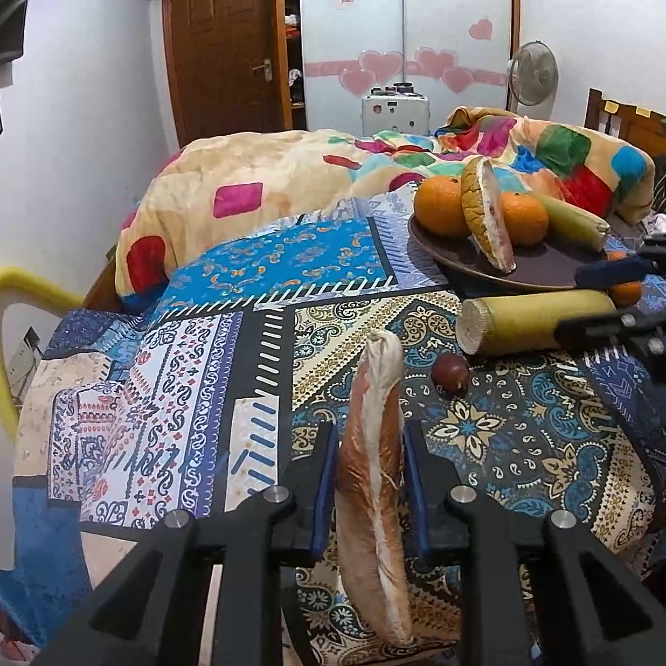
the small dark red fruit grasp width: 0.8 inches.
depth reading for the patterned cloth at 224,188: 20.4 inches.
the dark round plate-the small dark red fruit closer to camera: The small dark red fruit.
